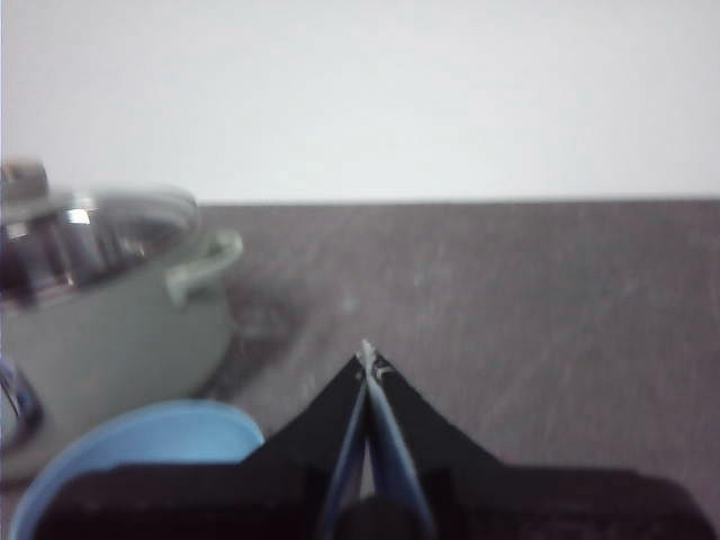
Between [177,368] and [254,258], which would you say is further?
[254,258]

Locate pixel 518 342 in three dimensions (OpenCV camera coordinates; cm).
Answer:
(12.8, 6.4, 43.7)

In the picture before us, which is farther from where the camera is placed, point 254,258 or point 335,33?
point 335,33

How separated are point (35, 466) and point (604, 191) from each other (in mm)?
726

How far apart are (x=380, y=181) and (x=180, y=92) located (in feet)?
1.130

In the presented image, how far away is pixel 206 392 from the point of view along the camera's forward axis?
0.411 metres

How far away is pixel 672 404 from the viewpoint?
35.4 centimetres

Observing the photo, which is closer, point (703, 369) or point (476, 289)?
point (703, 369)

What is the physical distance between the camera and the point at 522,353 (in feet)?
1.384

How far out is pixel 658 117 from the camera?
0.672 metres

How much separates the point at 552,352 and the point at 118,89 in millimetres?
772

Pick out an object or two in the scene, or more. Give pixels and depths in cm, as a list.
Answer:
- steamer (101,304): 30.3 cm
- plate (169,437): 30.9 cm

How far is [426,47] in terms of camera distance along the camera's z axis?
697mm

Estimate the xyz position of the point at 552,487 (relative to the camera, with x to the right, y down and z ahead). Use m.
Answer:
(0.020, 0.024, 0.056)

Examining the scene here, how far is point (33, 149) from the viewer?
2.985 ft

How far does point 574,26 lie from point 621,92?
107 mm

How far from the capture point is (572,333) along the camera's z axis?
0.442 m

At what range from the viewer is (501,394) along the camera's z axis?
381 millimetres
